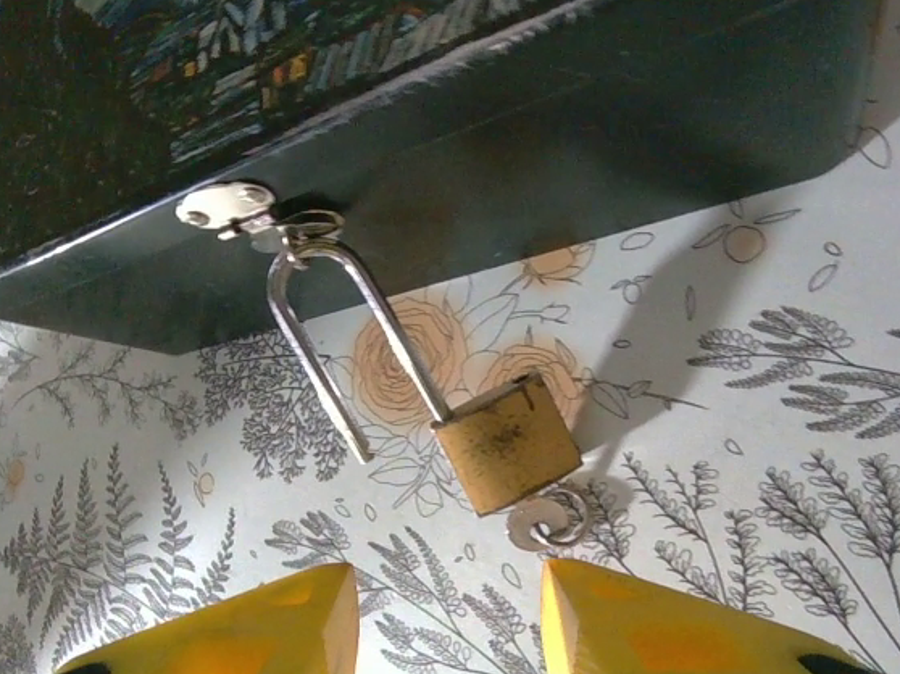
Measured along the approach axis, the fingertips are short of the small silvery key at (x=547, y=523) by 5.9 cm.
Measured along the approach axis, the fingertips are short of the painted box at (x=244, y=63) by 6.3 cm.
Measured along the approach axis, the fingertips are short of the brass padlock at (x=507, y=445) by 5.5 cm.
Aiming the end effector at the painted box at (x=244, y=63) requires, in the camera image, a move up.
The lateral shift required before the jaws line up with the small silvery key at (x=547, y=523) is 2.7 cm to the right.
